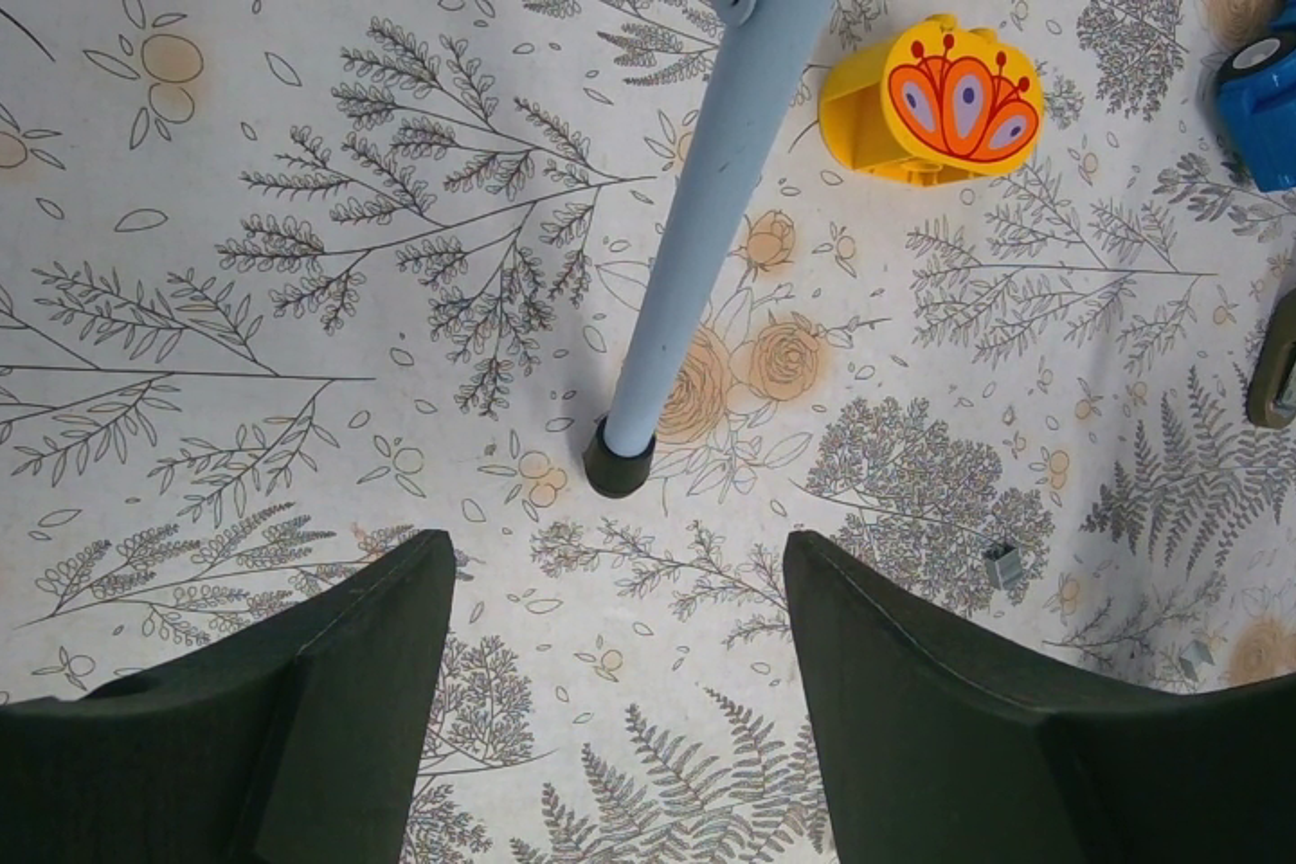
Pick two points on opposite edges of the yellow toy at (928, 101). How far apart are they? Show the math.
Real size ≈ 6.7 cm
Edges: (820, 120), (1037, 83)
Apparent size = √((1037 - 820)² + (120 - 83)²) = 220 px
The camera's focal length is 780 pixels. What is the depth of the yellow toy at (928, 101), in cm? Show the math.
Distance = focal length · real size / apparent size = 780 · 6.7 / 220 = 23.8 cm
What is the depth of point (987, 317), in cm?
29.0
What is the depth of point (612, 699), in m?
0.259
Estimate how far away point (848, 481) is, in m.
0.279
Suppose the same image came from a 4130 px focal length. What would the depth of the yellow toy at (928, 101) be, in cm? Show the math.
Distance = focal length · real size / apparent size = 4130 · 6.7 / 220 = 125.8 cm
